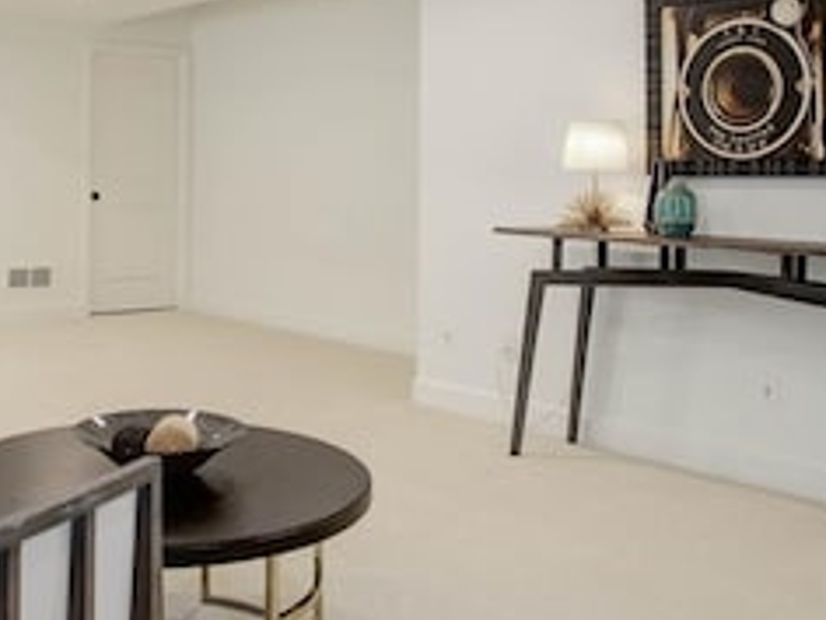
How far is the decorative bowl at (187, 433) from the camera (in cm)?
242.2
